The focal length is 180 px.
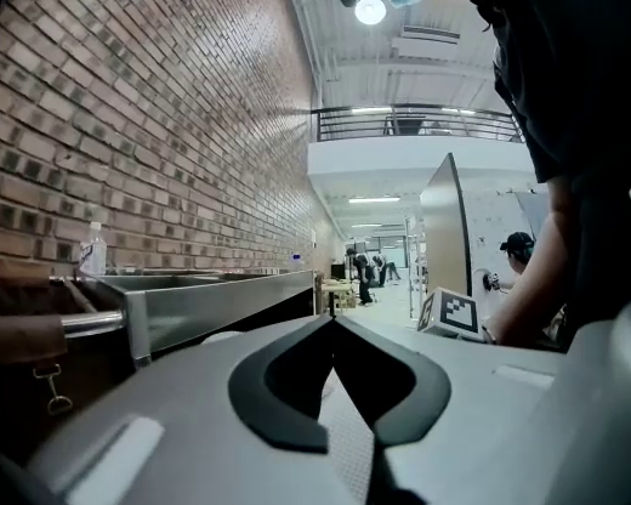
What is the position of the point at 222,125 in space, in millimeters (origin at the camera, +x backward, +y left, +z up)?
(-863, 558, 718)

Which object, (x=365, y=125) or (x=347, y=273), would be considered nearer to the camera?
(x=365, y=125)

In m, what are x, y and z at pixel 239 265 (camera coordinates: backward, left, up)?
(-1.140, 0.482, -0.087)

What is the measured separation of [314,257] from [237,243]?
7.121 ft

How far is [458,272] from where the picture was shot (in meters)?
1.074

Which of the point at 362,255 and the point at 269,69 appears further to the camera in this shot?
the point at 362,255

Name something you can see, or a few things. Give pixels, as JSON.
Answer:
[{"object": "brick wall", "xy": [125, 102]}]

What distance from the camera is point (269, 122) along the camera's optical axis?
4.647ft

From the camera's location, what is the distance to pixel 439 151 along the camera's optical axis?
231.4cm

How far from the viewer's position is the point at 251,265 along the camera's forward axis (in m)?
1.280

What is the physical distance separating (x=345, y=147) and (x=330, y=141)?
0.902ft

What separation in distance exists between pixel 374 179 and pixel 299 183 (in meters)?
1.427

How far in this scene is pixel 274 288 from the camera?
50.0cm

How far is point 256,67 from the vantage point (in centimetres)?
105.1

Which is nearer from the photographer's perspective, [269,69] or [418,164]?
[269,69]

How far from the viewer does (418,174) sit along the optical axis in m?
2.620

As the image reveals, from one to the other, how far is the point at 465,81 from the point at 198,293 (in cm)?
650.1

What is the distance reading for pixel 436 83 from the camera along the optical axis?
2.953 meters
